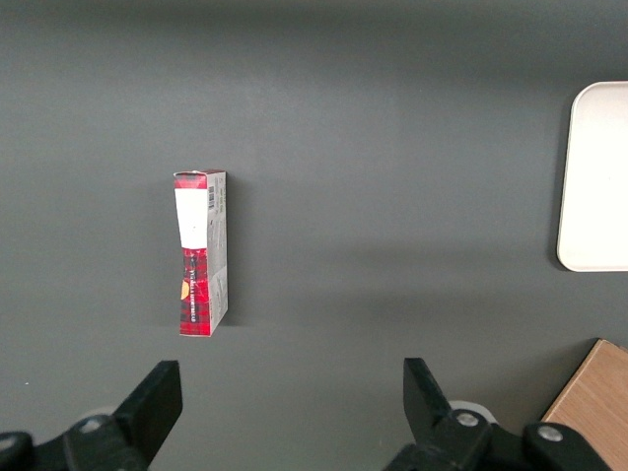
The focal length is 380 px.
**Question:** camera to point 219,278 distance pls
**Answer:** 50.6 cm, roughly.

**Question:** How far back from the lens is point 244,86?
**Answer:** I'd say 50.6 cm.

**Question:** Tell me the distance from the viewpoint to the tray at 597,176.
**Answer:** Maybe 52.7 cm.

